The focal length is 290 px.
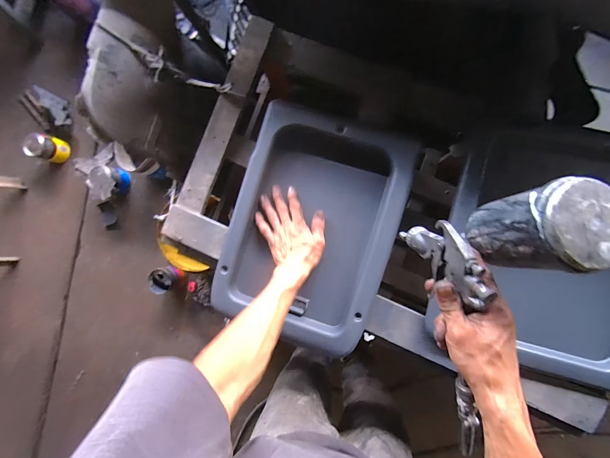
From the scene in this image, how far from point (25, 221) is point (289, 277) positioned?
155.8 centimetres

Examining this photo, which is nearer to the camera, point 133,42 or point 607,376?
point 607,376

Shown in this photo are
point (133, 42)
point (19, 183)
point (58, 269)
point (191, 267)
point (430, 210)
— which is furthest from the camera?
point (58, 269)

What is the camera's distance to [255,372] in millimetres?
362

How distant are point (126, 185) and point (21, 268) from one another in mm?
702

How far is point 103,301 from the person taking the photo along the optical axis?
4.269 ft

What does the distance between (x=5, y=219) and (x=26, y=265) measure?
9.14 inches

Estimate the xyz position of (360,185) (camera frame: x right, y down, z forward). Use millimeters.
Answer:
(103, -81, 531)

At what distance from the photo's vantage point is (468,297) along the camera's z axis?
289 mm

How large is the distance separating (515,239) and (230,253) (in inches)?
16.85

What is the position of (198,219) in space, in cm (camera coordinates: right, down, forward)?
(-21.2, -1.9, 56.6)

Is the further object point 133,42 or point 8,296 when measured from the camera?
point 8,296

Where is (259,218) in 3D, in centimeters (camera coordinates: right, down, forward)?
(-8.6, -2.0, 53.7)

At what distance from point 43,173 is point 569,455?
8.113ft

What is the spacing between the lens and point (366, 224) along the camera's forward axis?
1.714ft

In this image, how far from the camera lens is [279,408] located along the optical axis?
0.52 metres

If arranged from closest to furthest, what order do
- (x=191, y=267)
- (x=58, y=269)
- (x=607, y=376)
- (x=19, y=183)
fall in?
(x=607, y=376) → (x=191, y=267) → (x=19, y=183) → (x=58, y=269)

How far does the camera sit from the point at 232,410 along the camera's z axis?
324mm

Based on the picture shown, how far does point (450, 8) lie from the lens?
0.52m

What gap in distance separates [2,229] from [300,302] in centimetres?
162.1

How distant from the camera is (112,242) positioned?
129.4 cm

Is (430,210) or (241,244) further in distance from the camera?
(430,210)

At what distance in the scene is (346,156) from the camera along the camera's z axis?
0.53m
